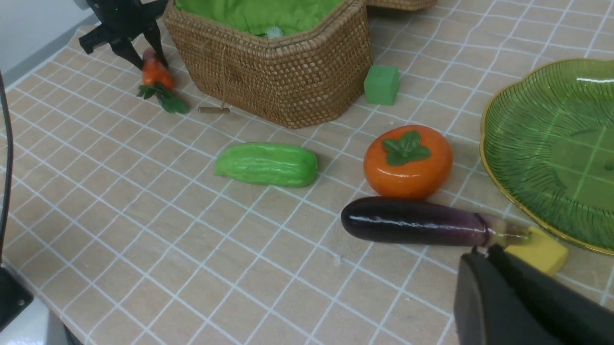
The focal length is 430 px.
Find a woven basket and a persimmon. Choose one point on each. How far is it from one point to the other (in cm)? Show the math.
Woven basket: pixel (289, 78), depth ≈ 48.3 cm
Persimmon: pixel (408, 156), depth ≈ 41.7 cm
Offset in the image plane ≈ 14.9 cm
Depth offset = 48.3 - 41.7 = 6.6 cm
Straight-line distance = √(offset in the image plane² + depth offset²) = √(14.9² + 6.6²) = 16.3 cm
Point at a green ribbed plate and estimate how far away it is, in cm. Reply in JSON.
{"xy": [547, 143], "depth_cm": 46.2}
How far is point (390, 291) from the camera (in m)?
0.395
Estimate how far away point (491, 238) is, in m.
0.365
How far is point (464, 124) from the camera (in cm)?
50.2
